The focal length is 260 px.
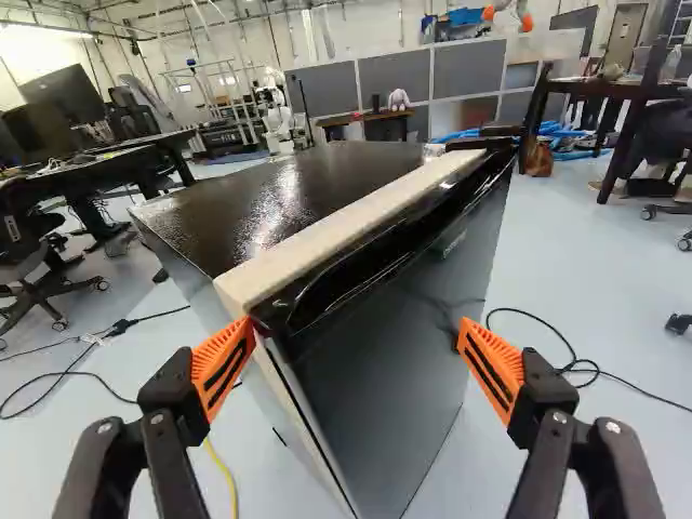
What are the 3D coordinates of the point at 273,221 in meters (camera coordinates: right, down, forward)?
(-0.092, -0.055, 0.278)

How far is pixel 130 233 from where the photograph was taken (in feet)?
8.502

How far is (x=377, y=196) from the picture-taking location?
299 millimetres

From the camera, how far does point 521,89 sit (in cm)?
307.3

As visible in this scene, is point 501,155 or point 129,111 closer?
point 501,155

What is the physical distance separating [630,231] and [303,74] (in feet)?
10.484

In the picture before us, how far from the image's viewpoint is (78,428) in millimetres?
931

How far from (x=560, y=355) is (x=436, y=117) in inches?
125.32

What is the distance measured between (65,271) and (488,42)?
4699 mm

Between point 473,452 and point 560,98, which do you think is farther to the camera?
point 560,98

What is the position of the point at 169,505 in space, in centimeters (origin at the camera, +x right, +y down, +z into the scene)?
(-5.8, 7.2, 7.6)

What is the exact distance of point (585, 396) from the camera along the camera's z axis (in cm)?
84.2

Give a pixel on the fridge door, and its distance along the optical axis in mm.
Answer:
(378, 378), 286 mm

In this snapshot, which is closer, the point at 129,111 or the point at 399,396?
the point at 399,396

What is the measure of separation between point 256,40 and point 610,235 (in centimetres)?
710.0

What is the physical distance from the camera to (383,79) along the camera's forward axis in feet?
9.568

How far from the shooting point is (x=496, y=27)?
297.7cm

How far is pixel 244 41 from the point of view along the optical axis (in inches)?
208.58
